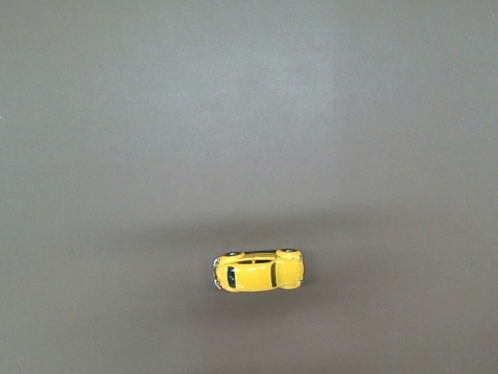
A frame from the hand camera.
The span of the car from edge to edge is 4.7 centimeters.
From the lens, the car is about 47.0 centimeters away.
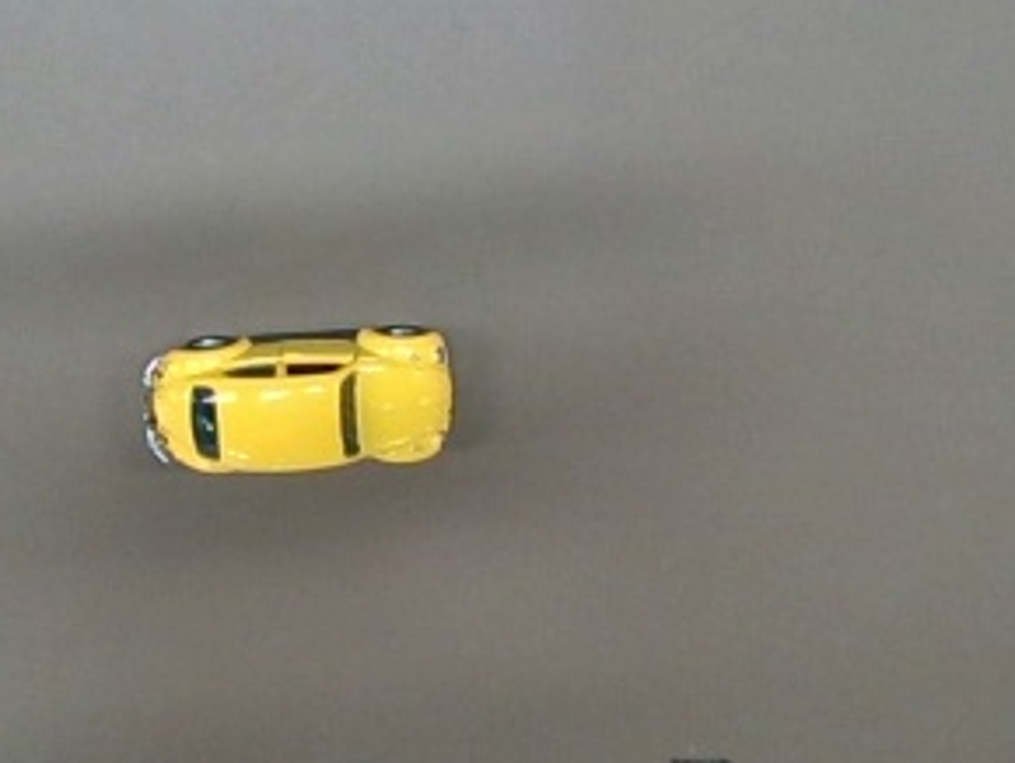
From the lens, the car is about 46.2 centimeters away.
